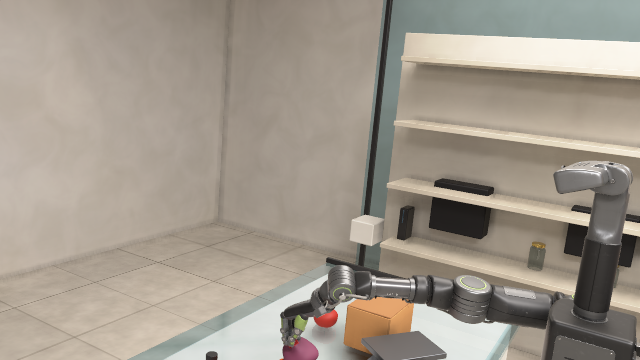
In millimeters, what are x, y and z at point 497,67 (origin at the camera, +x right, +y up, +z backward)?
(1005, 637, -3111)

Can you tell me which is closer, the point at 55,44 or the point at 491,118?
the point at 491,118

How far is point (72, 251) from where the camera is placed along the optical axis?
14.350 feet

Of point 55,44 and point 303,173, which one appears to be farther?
point 303,173

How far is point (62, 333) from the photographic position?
3224 millimetres

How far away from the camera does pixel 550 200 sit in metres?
3.335

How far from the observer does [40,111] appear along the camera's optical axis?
394.4 centimetres

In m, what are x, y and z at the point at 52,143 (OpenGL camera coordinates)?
(-1.980, 0.270, -4.066)

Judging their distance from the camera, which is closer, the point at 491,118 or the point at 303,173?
the point at 491,118

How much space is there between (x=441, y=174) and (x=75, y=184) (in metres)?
2.793

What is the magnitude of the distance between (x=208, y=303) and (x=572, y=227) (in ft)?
7.859

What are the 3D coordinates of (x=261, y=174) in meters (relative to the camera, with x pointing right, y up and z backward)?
(-0.585, 0.055, -5.491)

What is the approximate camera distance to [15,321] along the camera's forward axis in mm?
3316

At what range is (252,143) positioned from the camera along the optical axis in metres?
5.504

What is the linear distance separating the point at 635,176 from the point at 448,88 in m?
1.203

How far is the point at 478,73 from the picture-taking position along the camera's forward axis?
3.467 metres

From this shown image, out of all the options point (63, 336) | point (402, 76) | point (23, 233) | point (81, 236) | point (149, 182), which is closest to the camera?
point (63, 336)

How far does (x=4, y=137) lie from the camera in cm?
375.3

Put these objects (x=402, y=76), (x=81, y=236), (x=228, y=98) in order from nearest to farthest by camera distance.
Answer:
(x=402, y=76)
(x=81, y=236)
(x=228, y=98)

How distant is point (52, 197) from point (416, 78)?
2822 millimetres

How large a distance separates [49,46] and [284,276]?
2.446m

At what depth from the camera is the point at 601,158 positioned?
3.167m

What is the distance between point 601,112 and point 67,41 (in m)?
3.629
